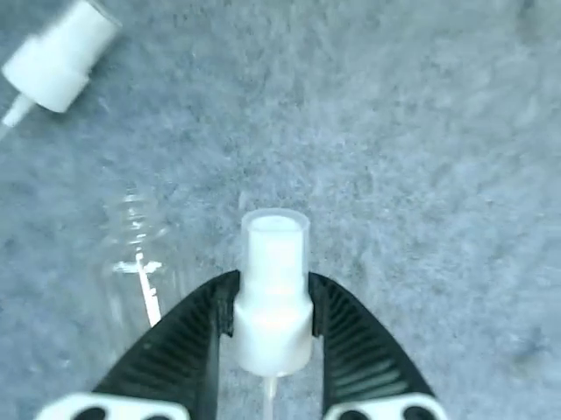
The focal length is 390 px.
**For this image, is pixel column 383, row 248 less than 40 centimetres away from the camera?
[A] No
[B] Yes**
B

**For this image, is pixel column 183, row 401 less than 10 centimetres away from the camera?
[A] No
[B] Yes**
B

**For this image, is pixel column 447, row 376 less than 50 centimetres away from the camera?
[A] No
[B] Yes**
B

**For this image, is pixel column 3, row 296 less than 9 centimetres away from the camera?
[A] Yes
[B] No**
B

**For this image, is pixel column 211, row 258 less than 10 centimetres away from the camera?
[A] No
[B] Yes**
A

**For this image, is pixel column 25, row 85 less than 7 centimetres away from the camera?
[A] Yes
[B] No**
B

